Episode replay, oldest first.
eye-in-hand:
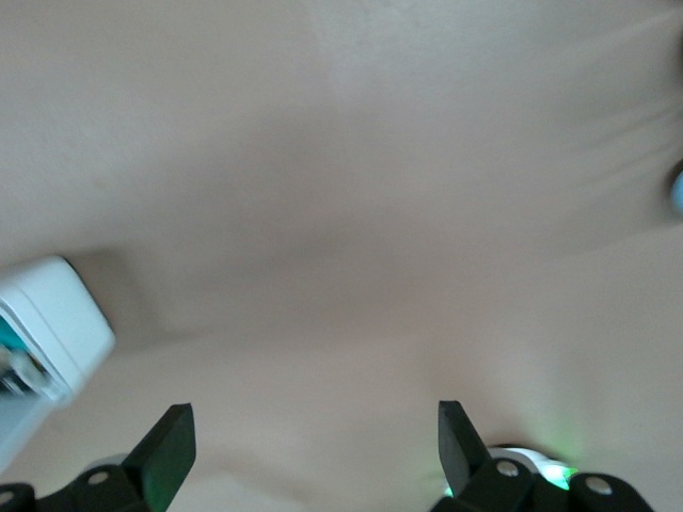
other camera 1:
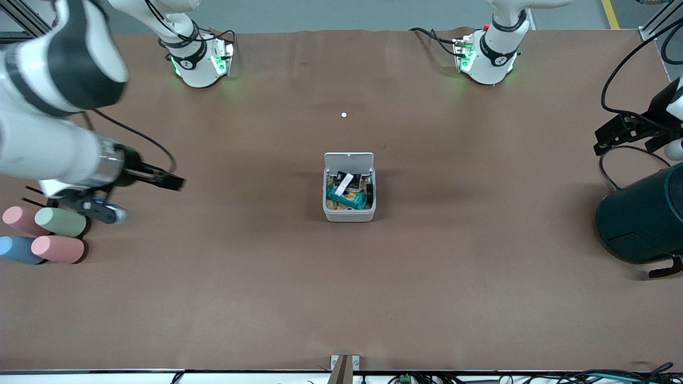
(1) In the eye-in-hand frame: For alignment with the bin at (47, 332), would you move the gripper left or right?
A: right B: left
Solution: B
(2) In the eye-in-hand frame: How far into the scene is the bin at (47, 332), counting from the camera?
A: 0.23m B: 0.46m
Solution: B
